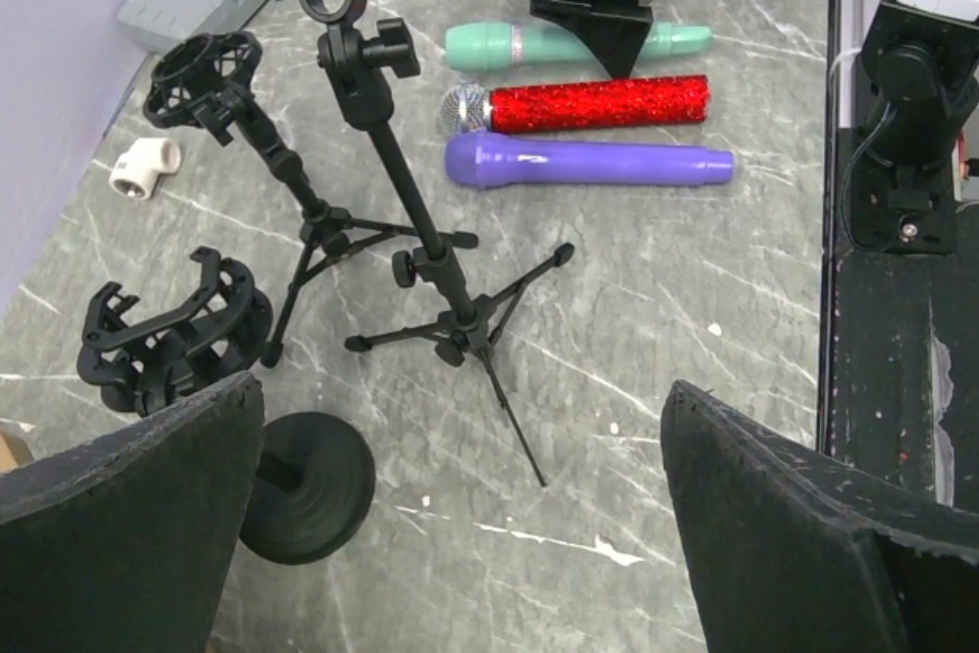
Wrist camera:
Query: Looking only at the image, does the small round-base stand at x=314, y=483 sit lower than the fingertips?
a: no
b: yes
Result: b: yes
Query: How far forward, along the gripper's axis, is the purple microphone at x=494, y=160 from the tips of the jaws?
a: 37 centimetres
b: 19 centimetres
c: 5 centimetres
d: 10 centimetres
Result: a: 37 centimetres
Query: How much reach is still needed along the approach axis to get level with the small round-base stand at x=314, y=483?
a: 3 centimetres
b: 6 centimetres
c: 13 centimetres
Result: c: 13 centimetres
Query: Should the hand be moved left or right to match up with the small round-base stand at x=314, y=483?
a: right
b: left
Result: b: left
